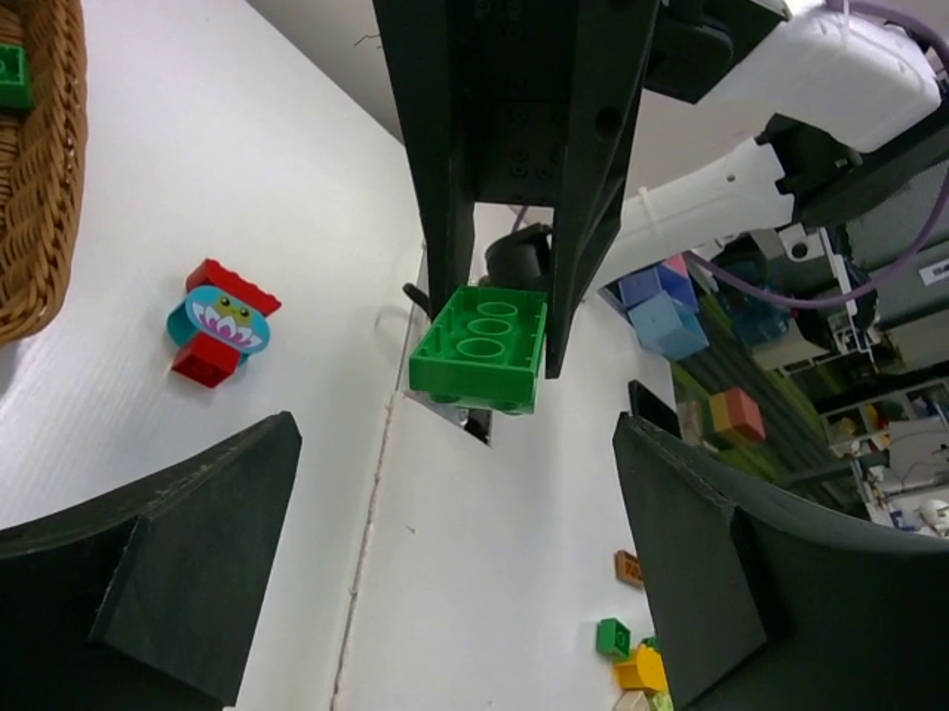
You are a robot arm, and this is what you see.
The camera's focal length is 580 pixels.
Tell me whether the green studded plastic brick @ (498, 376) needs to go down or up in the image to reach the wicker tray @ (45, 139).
up
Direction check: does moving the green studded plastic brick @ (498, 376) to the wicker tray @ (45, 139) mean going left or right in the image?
left
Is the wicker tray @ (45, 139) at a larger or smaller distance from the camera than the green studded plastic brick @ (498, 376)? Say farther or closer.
farther
